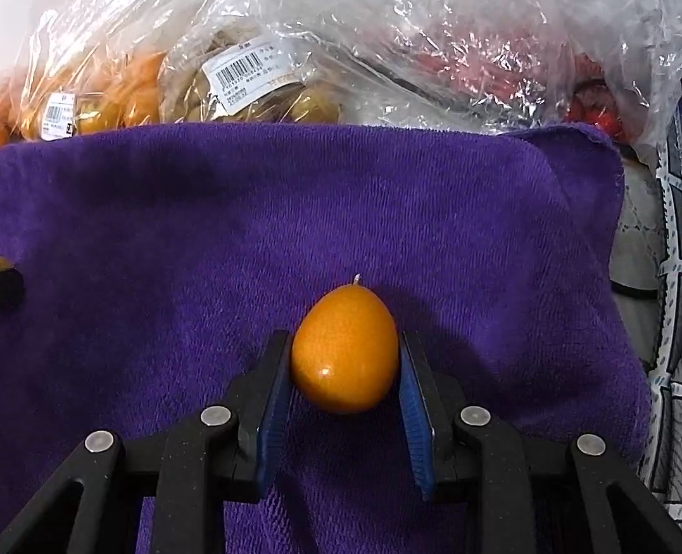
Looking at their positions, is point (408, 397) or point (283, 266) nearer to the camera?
point (408, 397)

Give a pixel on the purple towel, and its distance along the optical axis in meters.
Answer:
(273, 217), 0.159 meters

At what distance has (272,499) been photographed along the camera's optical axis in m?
0.10

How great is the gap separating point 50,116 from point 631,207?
0.37 m

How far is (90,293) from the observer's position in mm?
153

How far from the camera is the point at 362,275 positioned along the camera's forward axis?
0.14 metres

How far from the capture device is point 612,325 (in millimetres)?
87

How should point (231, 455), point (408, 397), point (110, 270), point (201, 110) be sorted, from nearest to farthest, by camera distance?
point (231, 455)
point (408, 397)
point (110, 270)
point (201, 110)

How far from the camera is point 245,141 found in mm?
149

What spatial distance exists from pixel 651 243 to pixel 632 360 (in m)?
0.10

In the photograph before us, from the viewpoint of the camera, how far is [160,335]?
13.9 centimetres

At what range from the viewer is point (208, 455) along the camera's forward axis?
6.7cm

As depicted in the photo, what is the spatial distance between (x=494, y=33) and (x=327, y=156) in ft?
0.32

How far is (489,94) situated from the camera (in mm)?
157

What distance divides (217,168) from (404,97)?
0.297ft

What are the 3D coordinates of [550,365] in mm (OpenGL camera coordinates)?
(55, -24, -90)

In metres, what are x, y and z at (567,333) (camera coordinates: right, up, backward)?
(0.059, -0.016, -0.090)

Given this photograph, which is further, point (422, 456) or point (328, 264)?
point (328, 264)

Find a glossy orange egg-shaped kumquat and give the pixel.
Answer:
(344, 356)
